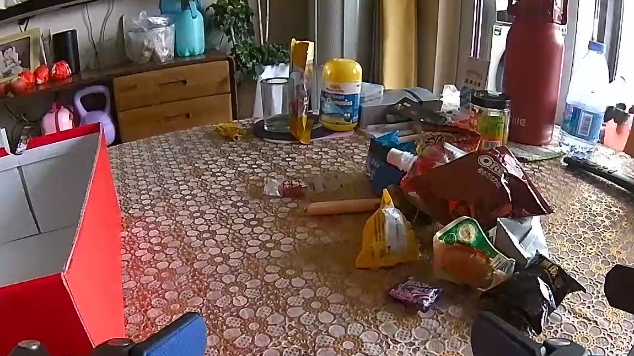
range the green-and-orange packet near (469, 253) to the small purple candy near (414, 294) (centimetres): 4.9
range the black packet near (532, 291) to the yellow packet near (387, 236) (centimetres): 12.1
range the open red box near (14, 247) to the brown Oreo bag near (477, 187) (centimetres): 45.6
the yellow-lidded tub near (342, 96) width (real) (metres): 0.060
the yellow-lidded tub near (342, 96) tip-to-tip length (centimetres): 11.3
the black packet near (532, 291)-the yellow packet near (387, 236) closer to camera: black packet
